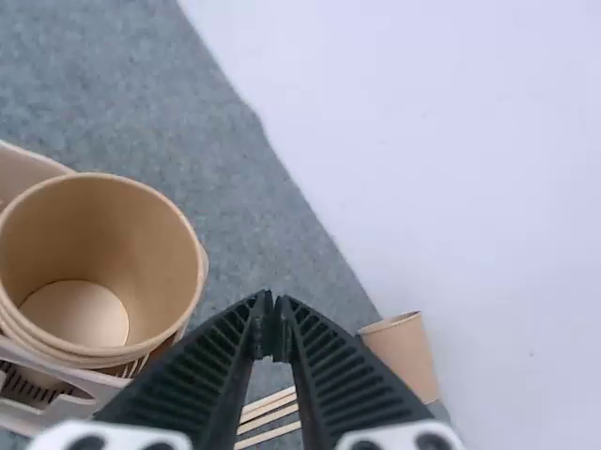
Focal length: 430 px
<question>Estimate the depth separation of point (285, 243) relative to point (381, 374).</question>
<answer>about 39.5 cm</answer>
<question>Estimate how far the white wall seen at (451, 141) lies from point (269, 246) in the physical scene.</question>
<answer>about 21.9 cm</answer>
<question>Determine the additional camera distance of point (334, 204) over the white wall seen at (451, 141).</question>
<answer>about 10.0 cm</answer>
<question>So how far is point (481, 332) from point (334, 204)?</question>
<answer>about 21.8 cm</answer>
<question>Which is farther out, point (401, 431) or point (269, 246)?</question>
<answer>point (269, 246)</answer>
